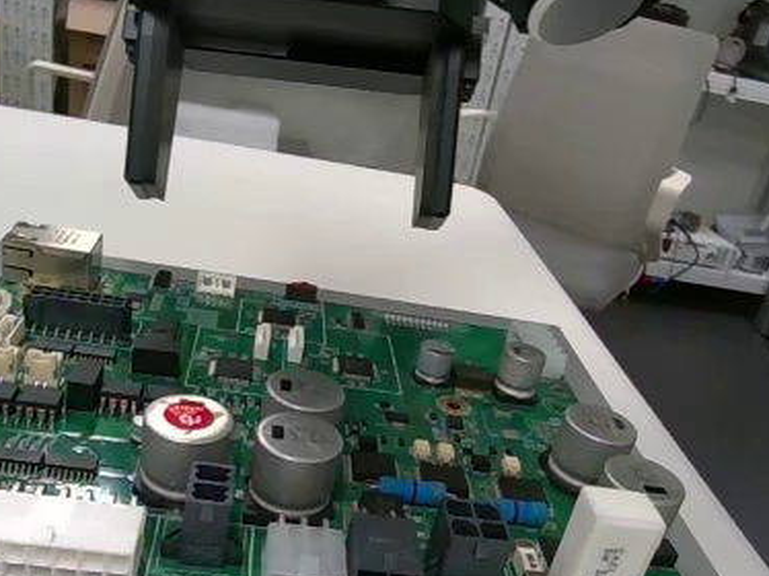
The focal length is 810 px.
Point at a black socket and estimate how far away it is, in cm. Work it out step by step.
Location: (383, 560)
Endpoints: (347, 565), (421, 567)
Apparent size = √((421 − 347)² + (567 − 565)²) = 74 px
Actual size ≈ 1.3 cm
Distance = focal length × actual size ÷ apparent size = 810 × 1.3 ÷ 74 = 14.2 cm
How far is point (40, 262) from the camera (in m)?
0.233
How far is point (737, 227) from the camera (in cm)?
383.2
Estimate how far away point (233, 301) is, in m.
0.253
